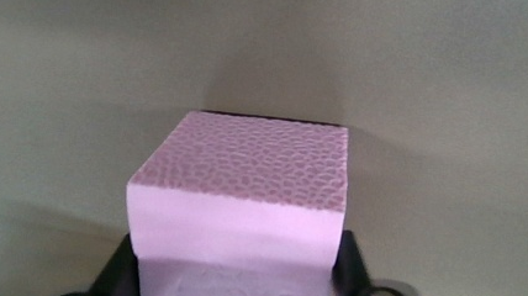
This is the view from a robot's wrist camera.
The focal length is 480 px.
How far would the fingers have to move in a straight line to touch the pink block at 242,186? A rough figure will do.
around 4 centimeters

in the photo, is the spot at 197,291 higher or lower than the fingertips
lower

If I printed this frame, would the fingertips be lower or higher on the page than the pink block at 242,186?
lower

